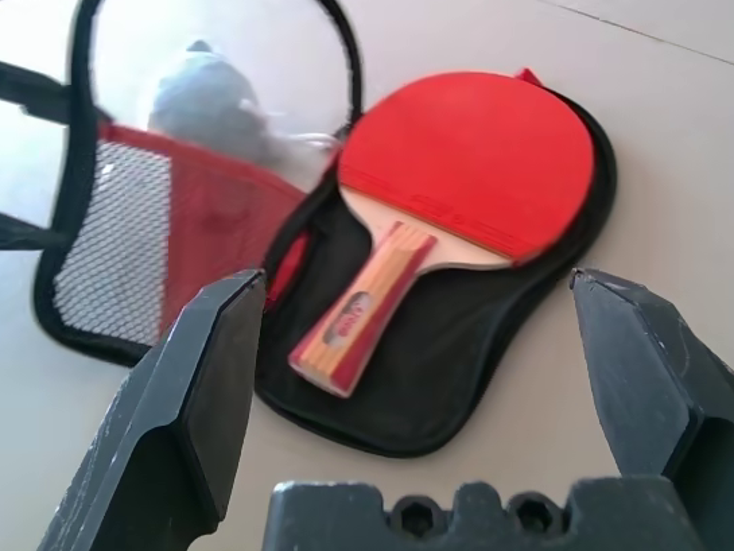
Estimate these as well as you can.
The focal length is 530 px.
* **distance camera to point (482, 416):** 25.0 cm
* **point (235, 121) to the case at (424, 377) straight line:** 20.9 cm
* **point (235, 121)-the case at (424, 377) closer to camera:** the case at (424, 377)
* **sensor-to-point (74, 171) distance:** 29.6 cm
* **closest between point (214, 99) and point (458, 14):** point (214, 99)
